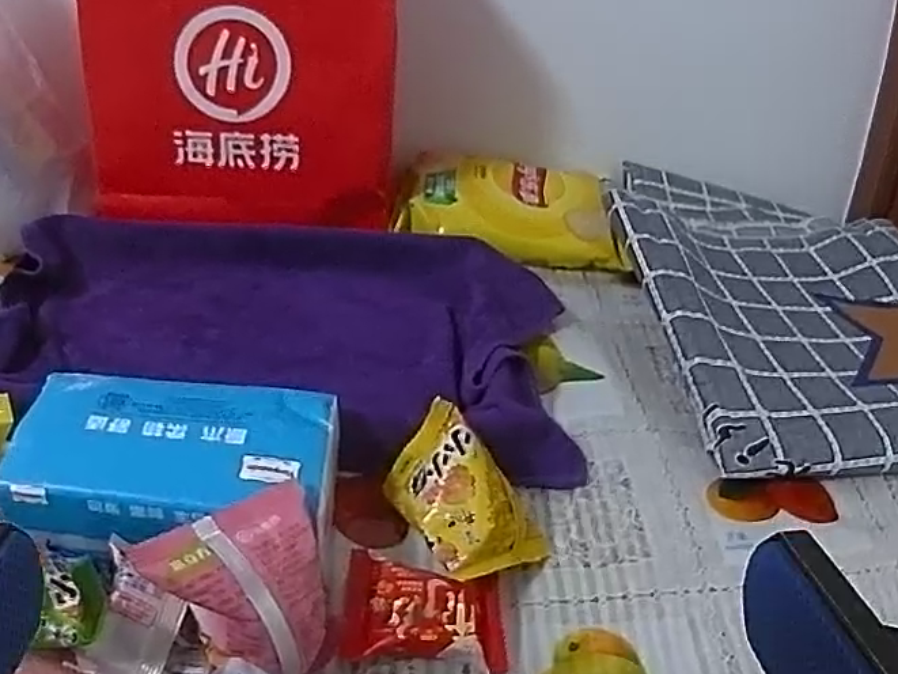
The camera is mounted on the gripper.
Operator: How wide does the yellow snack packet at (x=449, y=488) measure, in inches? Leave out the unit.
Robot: 1.7
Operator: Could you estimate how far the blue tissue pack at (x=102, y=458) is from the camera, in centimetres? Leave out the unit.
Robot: 35.8
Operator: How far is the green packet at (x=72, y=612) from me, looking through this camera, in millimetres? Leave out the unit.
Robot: 302
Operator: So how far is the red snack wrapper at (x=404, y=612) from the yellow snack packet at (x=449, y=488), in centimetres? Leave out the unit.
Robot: 6.3
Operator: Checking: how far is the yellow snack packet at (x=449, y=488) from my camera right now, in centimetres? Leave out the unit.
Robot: 37.4
